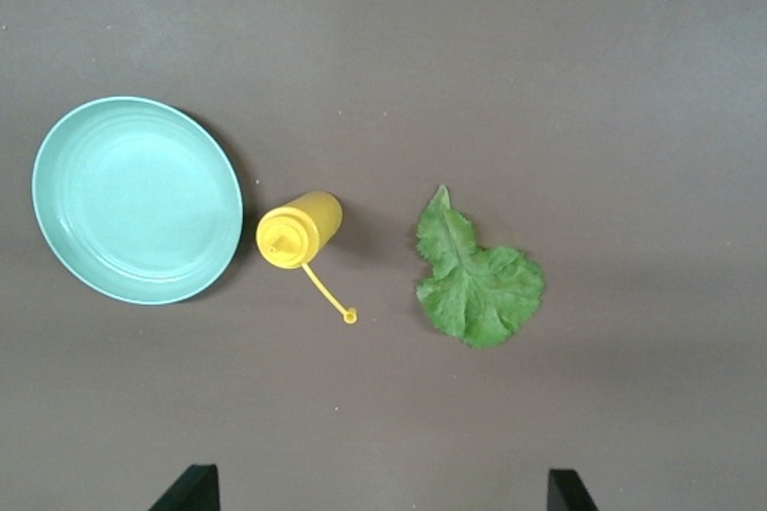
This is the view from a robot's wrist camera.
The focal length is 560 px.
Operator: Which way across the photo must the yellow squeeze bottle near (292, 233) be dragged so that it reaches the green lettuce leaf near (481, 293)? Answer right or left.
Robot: right
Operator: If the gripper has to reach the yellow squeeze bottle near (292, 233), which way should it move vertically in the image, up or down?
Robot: up
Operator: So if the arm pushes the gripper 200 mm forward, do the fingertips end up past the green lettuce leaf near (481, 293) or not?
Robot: no
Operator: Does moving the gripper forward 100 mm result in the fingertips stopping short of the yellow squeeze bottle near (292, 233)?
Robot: yes
